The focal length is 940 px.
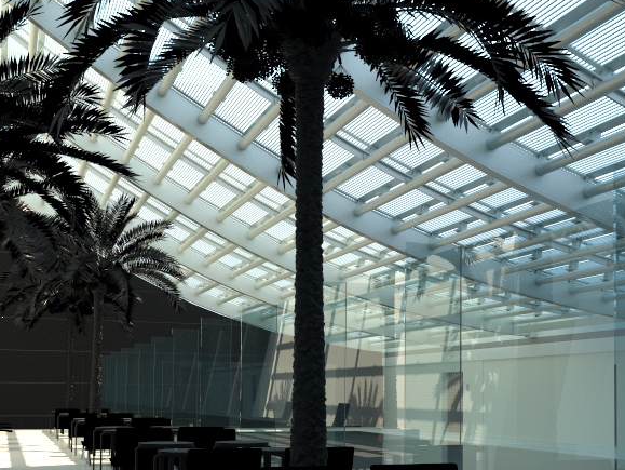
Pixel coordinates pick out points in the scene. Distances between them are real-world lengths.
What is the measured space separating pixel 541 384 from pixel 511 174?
9040mm

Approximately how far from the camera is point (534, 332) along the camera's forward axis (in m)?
6.67

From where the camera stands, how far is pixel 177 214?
90.3ft

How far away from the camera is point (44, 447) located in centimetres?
2364

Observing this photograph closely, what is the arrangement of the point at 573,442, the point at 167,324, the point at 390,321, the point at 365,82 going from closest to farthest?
1. the point at 573,442
2. the point at 390,321
3. the point at 365,82
4. the point at 167,324

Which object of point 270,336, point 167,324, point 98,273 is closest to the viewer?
point 270,336

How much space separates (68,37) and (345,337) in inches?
455

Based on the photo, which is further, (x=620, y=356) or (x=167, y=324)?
(x=167, y=324)

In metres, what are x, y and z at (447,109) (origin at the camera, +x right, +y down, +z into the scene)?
(1.45, -1.33, 10.26)

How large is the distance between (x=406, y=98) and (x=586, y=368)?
189 inches

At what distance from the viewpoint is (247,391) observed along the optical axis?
42.4 ft

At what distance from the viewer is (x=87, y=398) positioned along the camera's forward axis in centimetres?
3658

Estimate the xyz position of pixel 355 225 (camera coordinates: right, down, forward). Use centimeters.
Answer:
(95, -20, 2081)

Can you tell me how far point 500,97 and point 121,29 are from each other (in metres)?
3.38

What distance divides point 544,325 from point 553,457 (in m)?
0.93

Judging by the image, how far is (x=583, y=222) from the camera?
622cm

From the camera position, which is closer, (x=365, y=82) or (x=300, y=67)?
(x=300, y=67)

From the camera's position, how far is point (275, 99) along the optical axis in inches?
689

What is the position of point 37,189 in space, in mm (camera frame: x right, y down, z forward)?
(-3939, -620, 13973)

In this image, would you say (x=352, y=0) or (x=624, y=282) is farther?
(x=352, y=0)

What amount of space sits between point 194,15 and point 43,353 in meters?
29.9

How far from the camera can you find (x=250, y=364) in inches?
511

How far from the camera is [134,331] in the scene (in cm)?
3753
